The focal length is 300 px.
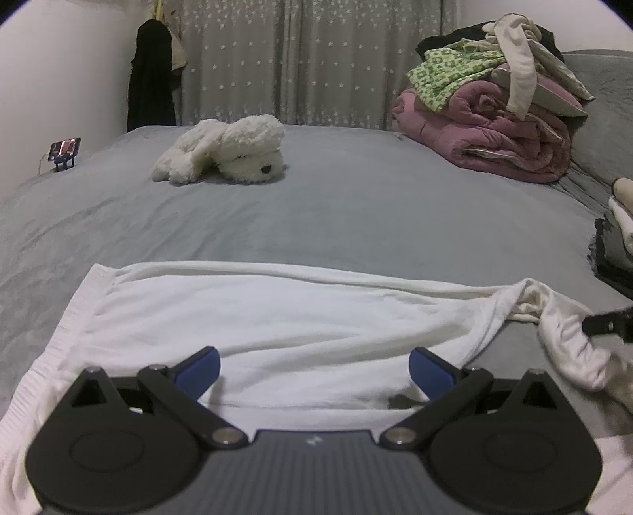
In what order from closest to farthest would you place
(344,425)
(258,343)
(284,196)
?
(344,425), (258,343), (284,196)

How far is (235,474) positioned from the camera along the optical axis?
0.156ft

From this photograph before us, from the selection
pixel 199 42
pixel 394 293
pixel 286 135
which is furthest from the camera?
pixel 199 42

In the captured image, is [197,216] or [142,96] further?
[142,96]

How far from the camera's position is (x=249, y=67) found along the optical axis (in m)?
1.845

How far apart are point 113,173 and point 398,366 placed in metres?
0.745

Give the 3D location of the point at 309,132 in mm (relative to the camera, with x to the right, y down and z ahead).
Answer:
(-15, -574, 1060)

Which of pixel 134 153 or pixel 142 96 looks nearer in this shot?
pixel 134 153

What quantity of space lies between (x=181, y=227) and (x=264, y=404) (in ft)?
0.838

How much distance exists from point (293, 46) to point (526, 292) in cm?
235.0

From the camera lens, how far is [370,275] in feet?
0.848

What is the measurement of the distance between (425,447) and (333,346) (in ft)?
0.390

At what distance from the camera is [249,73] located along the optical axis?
1.874 metres

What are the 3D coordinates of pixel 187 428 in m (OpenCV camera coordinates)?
(-0.031, 0.037, 0.062)

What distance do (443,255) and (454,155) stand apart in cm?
63.3

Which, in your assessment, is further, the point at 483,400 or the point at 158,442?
the point at 483,400

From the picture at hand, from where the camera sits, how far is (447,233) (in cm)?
35.3

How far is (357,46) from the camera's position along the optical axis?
5.719 ft

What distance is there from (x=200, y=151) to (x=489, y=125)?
826 millimetres

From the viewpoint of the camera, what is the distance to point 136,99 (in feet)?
5.662

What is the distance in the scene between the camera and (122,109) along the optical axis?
1.692m

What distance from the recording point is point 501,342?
0.630ft

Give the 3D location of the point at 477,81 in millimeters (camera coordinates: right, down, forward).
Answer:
(513, -618, 666)
